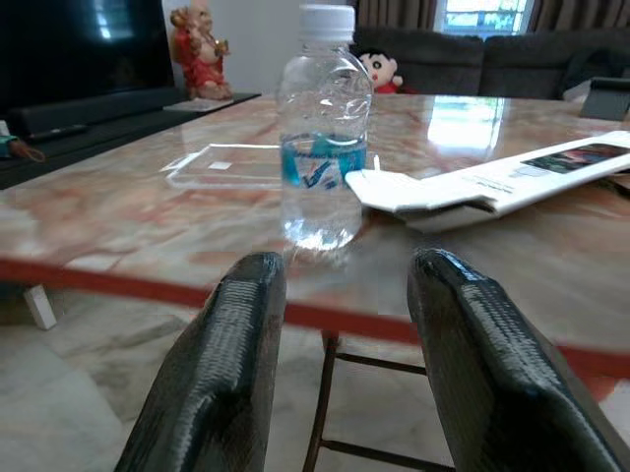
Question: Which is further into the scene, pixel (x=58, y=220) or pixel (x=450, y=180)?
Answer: pixel (x=58, y=220)

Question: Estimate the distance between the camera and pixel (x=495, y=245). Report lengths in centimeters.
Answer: 28 cm

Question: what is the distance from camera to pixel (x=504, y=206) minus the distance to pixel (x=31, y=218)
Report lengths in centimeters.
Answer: -9 cm

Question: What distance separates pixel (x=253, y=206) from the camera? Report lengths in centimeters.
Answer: 35 cm

